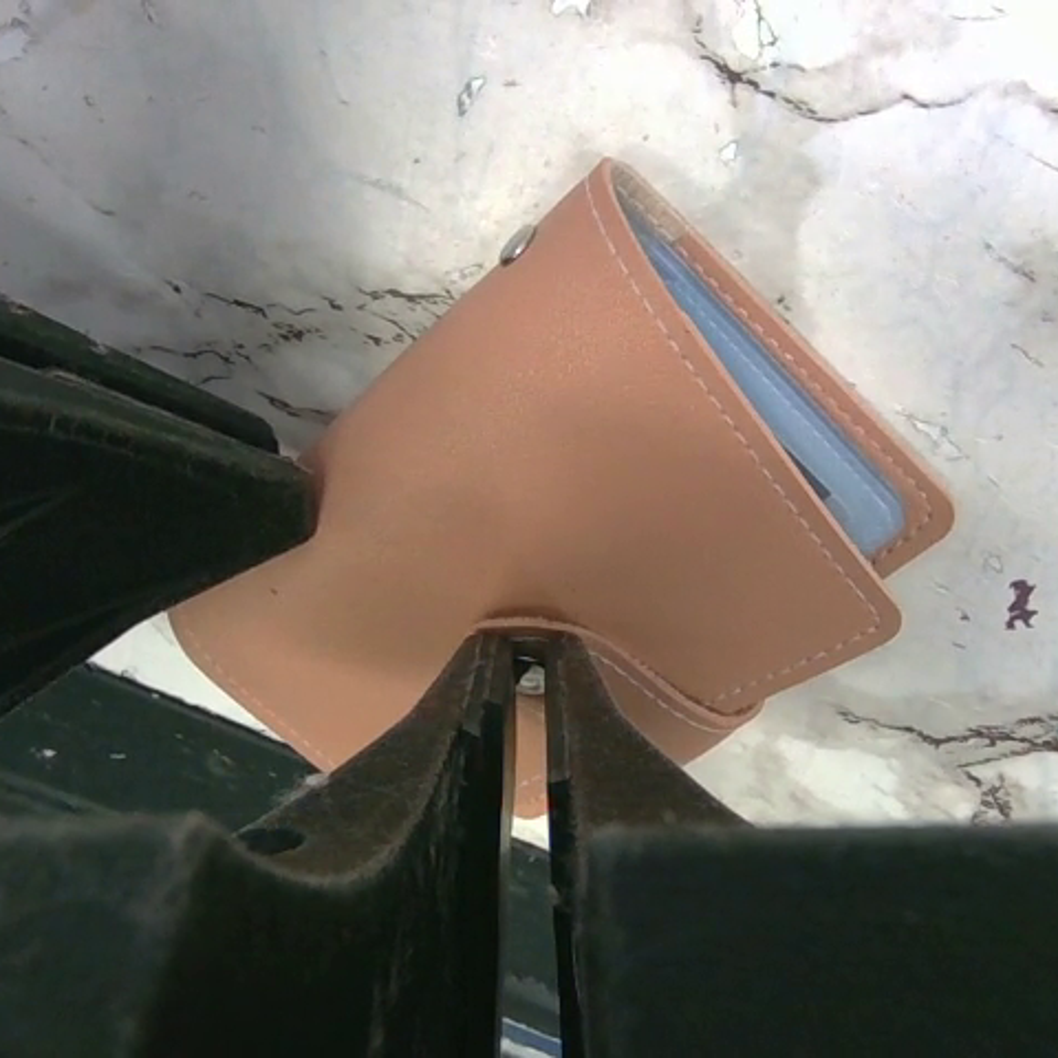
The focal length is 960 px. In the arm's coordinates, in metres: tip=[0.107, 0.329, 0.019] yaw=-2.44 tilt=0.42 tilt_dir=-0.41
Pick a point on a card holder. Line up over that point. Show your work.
Card holder: pixel (613, 472)
Where the gripper would land: (554, 590)
Gap right in the image ~ 0.014 m
Gap up in the image ~ 0.033 m
Image right, in the arm's axes = (cos(yaw), sin(yaw)) = (cos(-2.44), sin(-2.44)) = (-0.764, -0.645)
Image up, in the arm's axes = (-sin(yaw), cos(yaw)) = (0.645, -0.764)
Move = gap right * image right + gap up * image up = 0.014 * (-0.764, -0.645) + 0.033 * (0.645, -0.764) = (0.011, -0.034) m
Target = tip + move = (0.107, 0.329) + (0.011, -0.034) = (0.118, 0.295) m
Length of the move = sqrt(0.011**2 + (-0.034)**2) = 0.036 m
Already lined up (within 0.02 m)? 0.036 >= 0.02, so no
